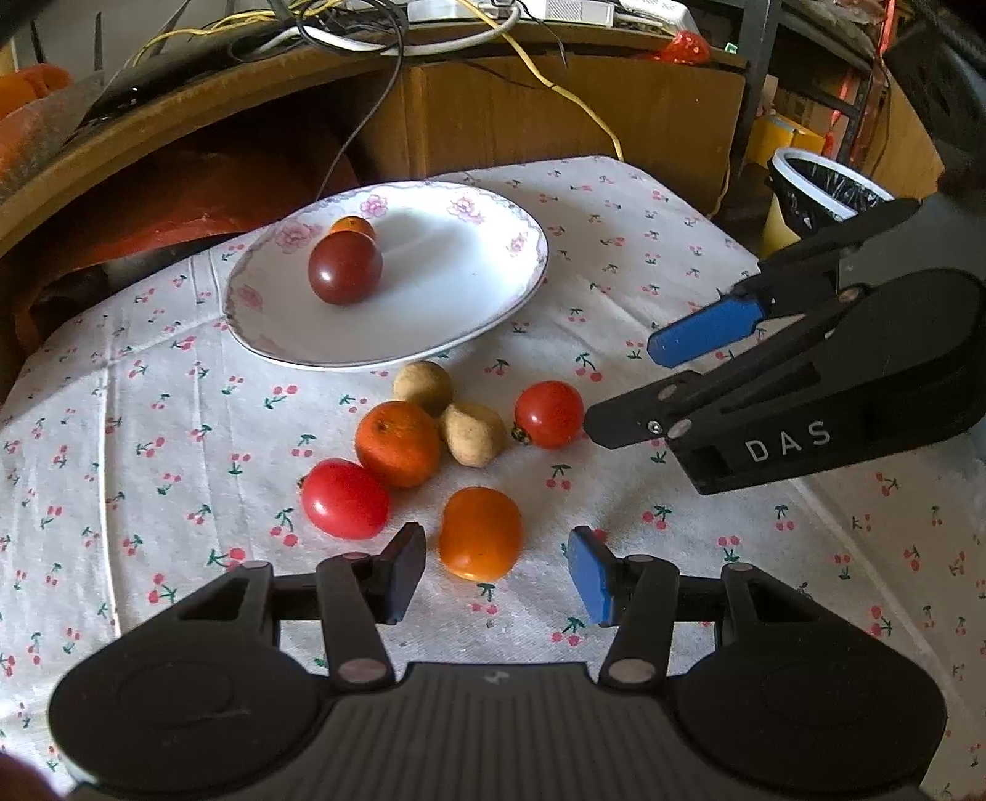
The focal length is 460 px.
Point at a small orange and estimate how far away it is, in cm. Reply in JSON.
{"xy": [399, 446], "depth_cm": 16.8}
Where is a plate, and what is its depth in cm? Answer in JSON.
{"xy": [463, 254], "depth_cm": 27.0}
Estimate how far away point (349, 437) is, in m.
0.200
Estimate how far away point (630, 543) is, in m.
0.171
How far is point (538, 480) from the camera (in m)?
0.188
